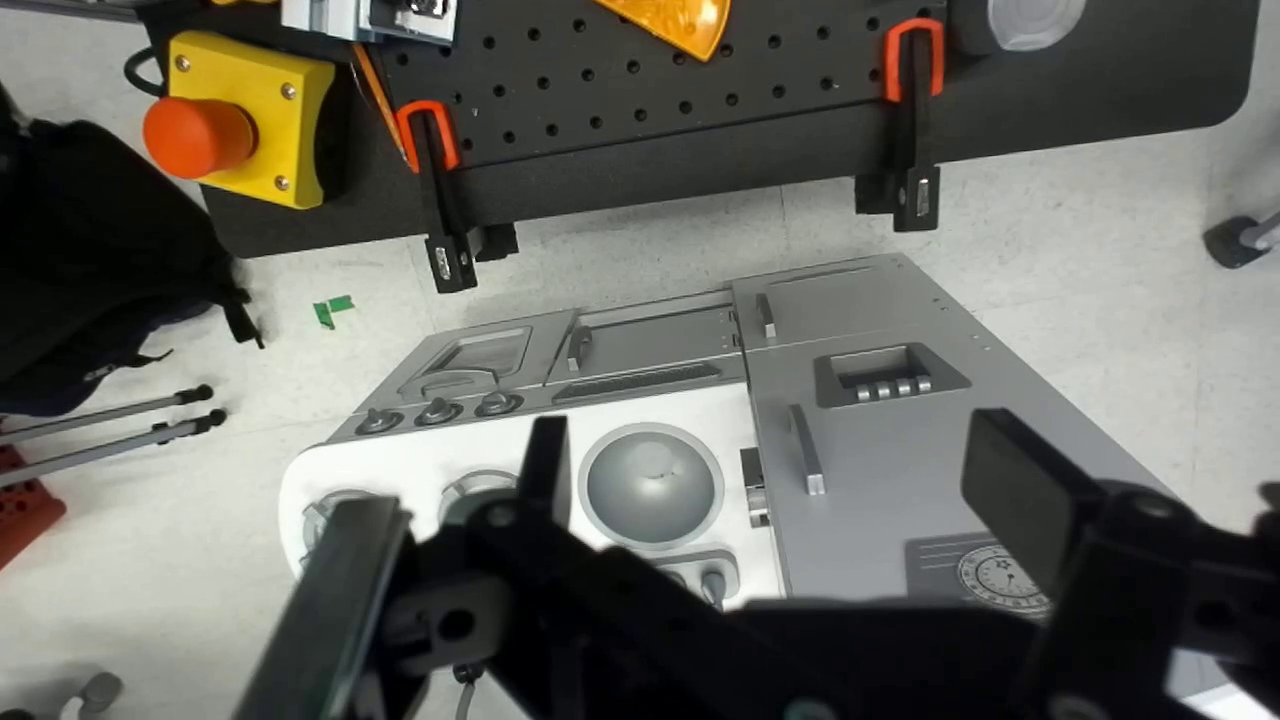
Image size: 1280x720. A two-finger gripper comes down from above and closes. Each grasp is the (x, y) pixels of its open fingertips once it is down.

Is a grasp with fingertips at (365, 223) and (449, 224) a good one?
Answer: No

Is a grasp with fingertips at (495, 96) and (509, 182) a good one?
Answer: Yes

